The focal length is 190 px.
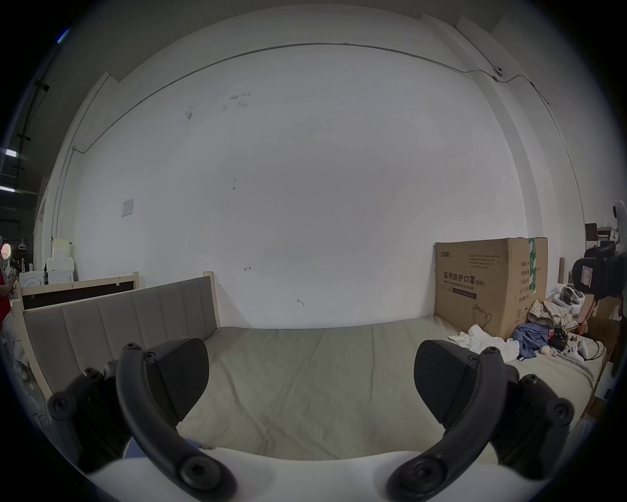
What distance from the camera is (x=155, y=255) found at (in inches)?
45.80

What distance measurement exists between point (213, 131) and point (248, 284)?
1.250 m

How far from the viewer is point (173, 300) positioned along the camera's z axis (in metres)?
0.711

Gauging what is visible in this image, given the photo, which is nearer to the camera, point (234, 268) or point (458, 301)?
point (458, 301)

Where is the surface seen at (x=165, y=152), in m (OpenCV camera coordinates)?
(-1.328, -0.896, 1.158)

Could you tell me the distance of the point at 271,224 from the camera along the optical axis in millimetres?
1142

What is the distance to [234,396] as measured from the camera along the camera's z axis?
0.459 m

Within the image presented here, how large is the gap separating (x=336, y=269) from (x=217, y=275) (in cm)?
80.2

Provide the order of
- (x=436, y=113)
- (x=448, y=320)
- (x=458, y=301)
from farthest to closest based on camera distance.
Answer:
(x=436, y=113) > (x=448, y=320) > (x=458, y=301)

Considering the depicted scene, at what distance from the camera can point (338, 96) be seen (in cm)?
112.9

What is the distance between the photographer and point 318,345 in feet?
2.814

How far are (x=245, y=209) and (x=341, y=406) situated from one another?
1161 mm

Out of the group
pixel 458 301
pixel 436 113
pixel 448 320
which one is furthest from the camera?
pixel 436 113

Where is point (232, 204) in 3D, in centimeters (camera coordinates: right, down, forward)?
(-54.7, -32.0, 115.1)

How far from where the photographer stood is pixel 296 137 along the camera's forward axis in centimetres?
113.7

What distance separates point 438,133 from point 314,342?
5.768 ft

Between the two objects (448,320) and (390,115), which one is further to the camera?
(390,115)

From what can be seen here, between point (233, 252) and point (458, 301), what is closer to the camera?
point (458, 301)

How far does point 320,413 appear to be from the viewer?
0.404m

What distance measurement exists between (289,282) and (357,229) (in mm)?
535

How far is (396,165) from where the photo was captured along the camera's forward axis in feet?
3.627

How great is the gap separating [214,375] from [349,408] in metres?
0.523

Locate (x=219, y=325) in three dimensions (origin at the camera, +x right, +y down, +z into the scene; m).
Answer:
(-0.658, 0.515, 1.132)
